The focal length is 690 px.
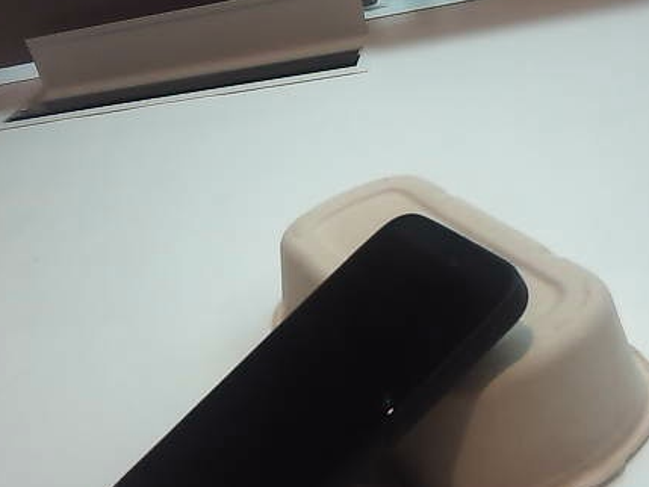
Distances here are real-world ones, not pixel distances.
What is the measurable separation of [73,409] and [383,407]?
190 mm

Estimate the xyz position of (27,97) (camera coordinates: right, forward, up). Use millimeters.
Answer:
(-329, 813, 161)

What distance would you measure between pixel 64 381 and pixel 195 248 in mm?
116

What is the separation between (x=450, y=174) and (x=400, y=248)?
7.78 inches

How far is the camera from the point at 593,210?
362mm

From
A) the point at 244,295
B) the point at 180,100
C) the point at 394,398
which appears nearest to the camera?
the point at 394,398

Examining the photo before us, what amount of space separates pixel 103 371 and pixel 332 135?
0.259 meters

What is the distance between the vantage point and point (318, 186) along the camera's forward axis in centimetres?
46.2

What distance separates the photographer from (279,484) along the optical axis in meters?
0.203

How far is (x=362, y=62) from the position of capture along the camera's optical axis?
0.650 m

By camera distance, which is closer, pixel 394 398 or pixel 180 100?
pixel 394 398

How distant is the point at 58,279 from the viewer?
44.3cm

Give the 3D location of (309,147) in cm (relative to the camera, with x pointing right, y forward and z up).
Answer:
(-1.1, 52.1, 7.1)

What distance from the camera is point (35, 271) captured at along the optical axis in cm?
45.8

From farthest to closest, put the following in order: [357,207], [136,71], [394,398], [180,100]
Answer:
[136,71] → [180,100] → [357,207] → [394,398]

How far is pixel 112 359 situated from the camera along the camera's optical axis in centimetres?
35.7

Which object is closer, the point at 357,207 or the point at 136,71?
the point at 357,207

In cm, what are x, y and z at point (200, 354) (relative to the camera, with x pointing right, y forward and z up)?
(-6.1, 34.3, -5.5)

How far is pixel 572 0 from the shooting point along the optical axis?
65.8 centimetres

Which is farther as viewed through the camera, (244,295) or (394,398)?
(244,295)

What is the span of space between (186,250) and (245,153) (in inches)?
5.10

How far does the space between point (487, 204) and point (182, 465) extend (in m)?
0.236

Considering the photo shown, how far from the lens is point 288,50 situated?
28.93 inches
